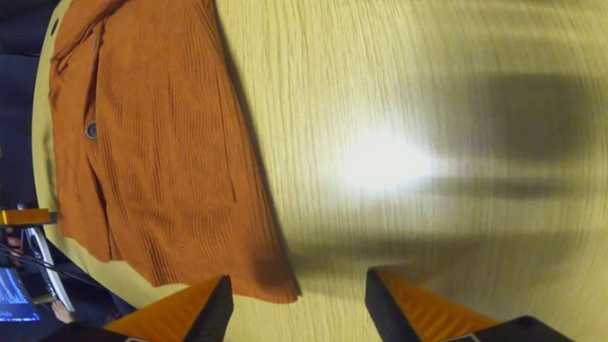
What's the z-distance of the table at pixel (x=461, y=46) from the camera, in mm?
118
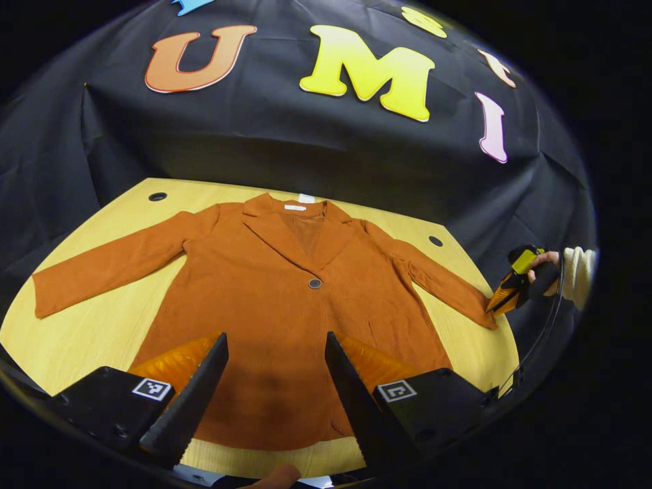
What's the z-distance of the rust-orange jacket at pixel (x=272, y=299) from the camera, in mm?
309
